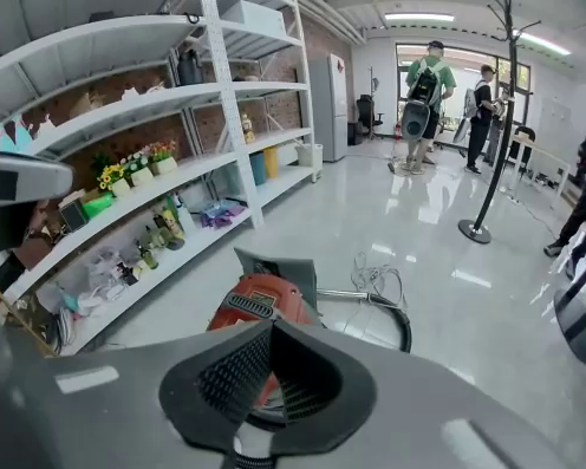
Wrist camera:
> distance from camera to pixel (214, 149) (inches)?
around 54.7 in
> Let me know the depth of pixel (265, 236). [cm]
around 122.5 cm
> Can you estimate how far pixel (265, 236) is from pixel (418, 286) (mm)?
around 966 mm
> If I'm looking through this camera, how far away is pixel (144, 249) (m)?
around 0.755 m
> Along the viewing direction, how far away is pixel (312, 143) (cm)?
around 167.1 cm
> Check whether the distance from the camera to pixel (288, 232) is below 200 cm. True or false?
true
